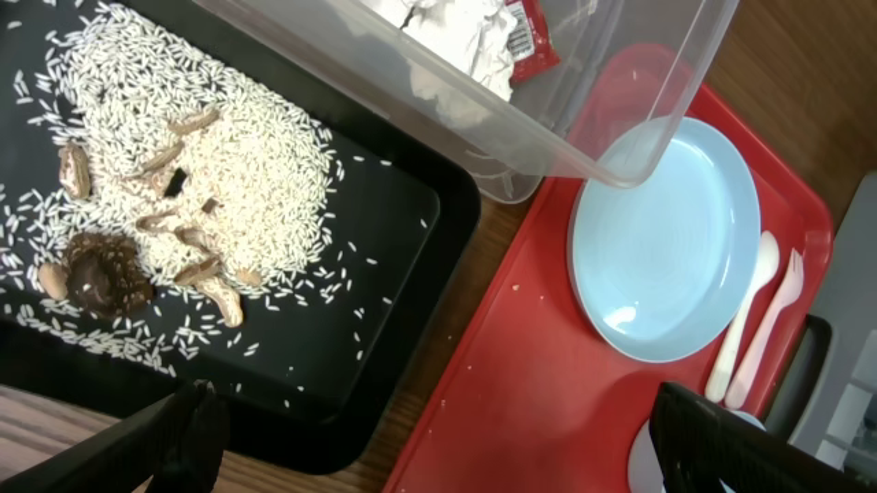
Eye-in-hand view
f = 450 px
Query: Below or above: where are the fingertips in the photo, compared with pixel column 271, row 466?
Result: Above.
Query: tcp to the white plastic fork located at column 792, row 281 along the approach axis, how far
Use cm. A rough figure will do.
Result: Around 28 cm.
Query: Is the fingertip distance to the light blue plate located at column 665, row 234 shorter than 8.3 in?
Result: Nope.
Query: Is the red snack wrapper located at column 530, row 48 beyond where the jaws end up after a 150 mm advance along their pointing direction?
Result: Yep.
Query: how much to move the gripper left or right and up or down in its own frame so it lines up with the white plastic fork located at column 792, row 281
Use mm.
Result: Right: 321 mm; down: 131 mm.
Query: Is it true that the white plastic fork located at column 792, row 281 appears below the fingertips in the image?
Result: Nope.
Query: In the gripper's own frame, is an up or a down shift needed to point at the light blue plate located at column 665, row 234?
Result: Down.
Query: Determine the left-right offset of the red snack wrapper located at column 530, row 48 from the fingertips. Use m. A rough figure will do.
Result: Right: 0.06 m.
